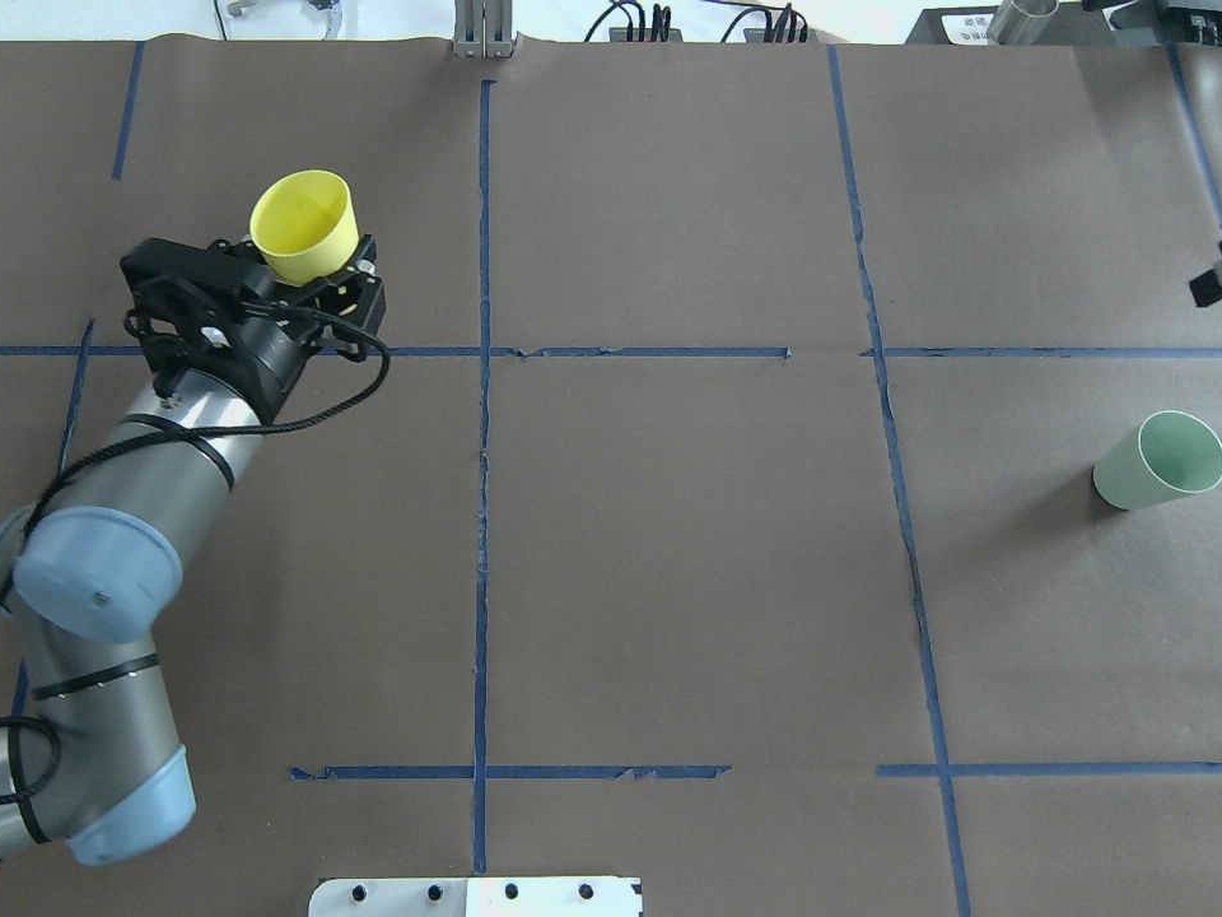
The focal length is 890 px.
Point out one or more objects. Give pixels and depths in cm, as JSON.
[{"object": "aluminium frame post", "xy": [483, 28], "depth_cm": 99.0}, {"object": "green plastic cup", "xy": [1172, 454], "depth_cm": 82.1}, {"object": "metal cup", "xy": [1016, 23], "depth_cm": 107.4}]
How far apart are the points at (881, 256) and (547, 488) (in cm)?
44.0
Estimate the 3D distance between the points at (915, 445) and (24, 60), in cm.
106.3
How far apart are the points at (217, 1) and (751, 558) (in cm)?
100.9
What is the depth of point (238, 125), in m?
0.991
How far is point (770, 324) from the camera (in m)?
0.908
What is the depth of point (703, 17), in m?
1.201
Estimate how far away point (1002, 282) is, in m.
0.933
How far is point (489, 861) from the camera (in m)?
0.732
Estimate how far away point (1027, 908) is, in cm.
72.4
